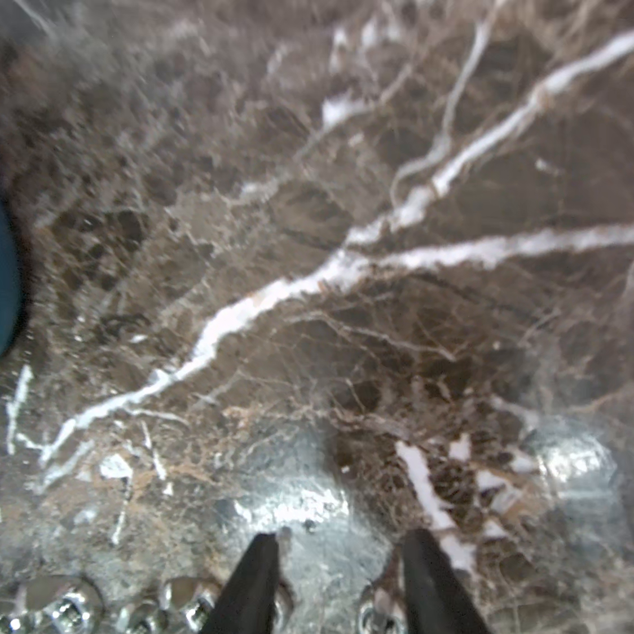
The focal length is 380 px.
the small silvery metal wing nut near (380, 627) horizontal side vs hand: right
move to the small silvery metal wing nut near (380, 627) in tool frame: right 14 mm, then down 41 mm, then forward 6 mm
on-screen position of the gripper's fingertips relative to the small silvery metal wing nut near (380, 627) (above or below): above
